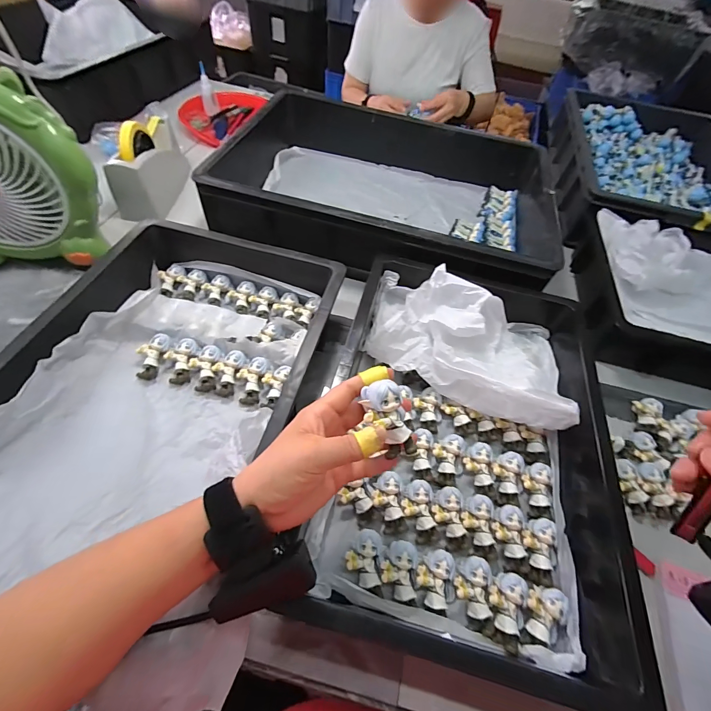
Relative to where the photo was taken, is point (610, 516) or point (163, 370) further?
point (163, 370)

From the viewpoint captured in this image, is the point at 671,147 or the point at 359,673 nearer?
the point at 359,673

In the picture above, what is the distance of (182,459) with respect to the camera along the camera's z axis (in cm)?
38.8

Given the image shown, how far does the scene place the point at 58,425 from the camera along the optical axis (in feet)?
1.28

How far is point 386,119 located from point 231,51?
2118 millimetres

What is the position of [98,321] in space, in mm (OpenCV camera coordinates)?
(-331, -43, 435)

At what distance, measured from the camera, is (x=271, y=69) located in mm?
2059

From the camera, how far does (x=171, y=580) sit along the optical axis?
0.22 meters

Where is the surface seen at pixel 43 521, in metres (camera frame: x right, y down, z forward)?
(-0.283, 0.150, 0.306)

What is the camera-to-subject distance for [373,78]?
102.8 centimetres

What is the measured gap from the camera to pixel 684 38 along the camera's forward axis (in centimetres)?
129.3

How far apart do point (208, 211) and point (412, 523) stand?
0.56 meters

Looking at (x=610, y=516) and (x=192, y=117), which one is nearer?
(x=610, y=516)

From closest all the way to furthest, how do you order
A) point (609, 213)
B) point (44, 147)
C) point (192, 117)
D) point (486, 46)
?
point (44, 147), point (609, 213), point (192, 117), point (486, 46)

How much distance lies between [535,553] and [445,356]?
231 mm

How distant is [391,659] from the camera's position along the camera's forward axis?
31.3 centimetres

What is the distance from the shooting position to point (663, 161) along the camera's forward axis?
0.79 m

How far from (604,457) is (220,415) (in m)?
0.43

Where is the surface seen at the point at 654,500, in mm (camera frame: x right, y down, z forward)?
(351, 171, 397)

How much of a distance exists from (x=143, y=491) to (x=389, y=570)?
0.26 m

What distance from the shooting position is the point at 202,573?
0.23 metres

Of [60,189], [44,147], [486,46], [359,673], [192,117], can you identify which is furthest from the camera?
[486,46]

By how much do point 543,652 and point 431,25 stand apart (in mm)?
1292
